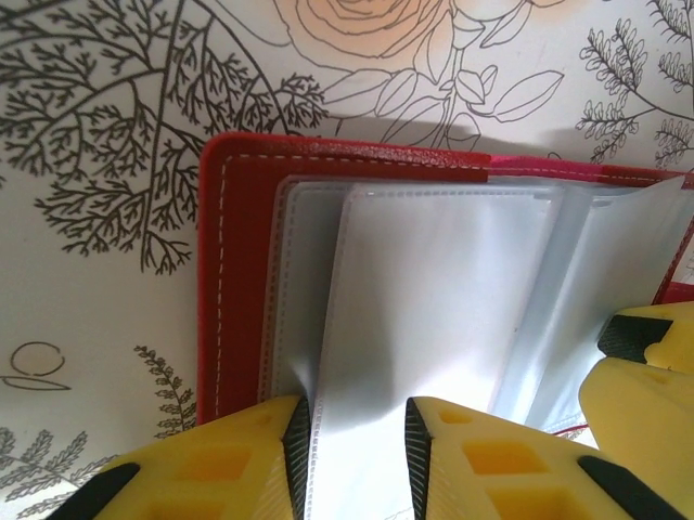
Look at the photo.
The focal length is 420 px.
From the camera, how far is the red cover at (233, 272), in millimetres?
75 mm
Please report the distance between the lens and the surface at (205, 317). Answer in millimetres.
77 mm
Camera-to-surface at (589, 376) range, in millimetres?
116 mm
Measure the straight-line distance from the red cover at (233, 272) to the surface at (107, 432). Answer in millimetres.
44 mm
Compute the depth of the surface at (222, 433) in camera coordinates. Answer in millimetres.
72 mm
